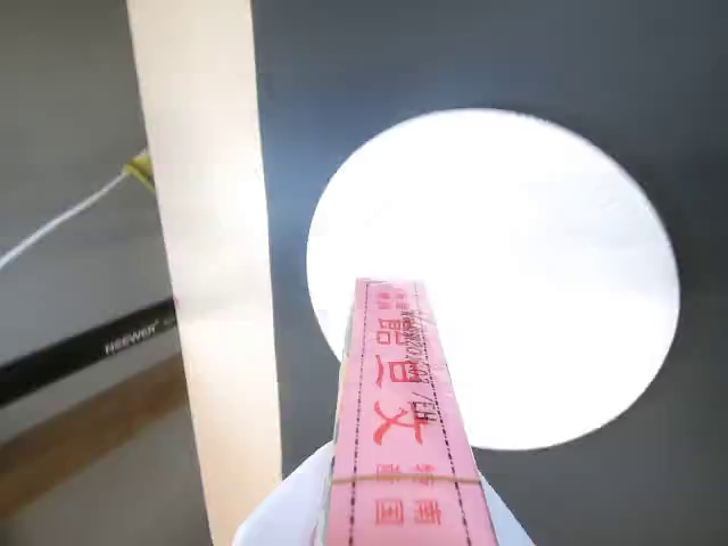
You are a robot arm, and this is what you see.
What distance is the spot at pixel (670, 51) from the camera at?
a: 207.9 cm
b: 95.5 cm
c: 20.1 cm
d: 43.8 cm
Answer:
c
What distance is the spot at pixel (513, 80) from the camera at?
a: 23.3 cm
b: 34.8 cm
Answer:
a
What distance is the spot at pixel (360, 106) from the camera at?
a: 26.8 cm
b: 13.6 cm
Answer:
a
